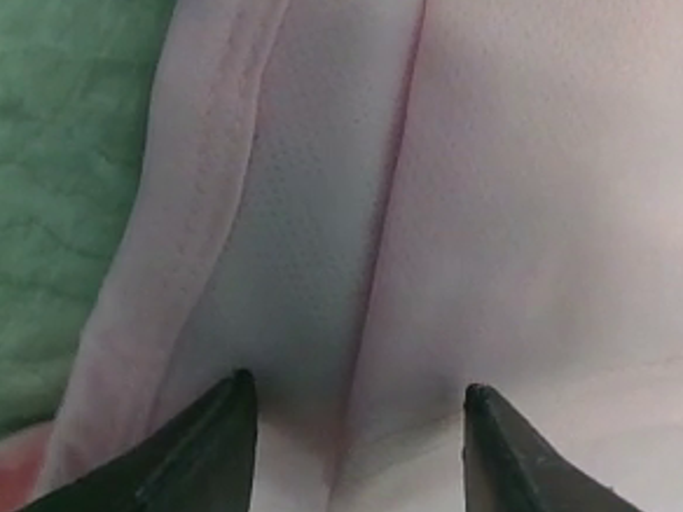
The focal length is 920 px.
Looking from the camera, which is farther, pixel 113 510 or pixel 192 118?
pixel 192 118

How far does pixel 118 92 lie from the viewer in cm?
12.1

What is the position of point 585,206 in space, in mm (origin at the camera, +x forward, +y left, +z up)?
(149, -40, 8)

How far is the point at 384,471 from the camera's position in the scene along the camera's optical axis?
17.4 centimetres

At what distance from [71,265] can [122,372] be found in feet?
0.07

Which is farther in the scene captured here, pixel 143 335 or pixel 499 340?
pixel 499 340

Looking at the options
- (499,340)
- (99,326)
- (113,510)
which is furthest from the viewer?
(499,340)

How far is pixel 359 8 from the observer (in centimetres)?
12.2

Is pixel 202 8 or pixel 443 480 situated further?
pixel 443 480

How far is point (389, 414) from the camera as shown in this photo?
6.47 inches

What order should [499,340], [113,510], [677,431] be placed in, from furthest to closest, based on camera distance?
[677,431]
[499,340]
[113,510]

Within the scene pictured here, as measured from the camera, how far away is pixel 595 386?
177 millimetres

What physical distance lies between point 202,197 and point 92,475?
4.4 cm

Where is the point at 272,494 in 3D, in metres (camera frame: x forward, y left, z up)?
(0.170, 0.013, -0.045)

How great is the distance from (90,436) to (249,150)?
54mm

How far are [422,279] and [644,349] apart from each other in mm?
53

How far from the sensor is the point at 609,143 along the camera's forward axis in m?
0.14

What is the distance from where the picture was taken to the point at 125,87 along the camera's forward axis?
0.12 meters

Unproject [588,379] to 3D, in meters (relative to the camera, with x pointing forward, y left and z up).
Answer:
(0.175, -0.048, -0.024)

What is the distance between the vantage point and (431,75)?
0.424 ft

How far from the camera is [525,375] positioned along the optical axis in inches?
6.71

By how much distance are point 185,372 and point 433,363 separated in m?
0.04
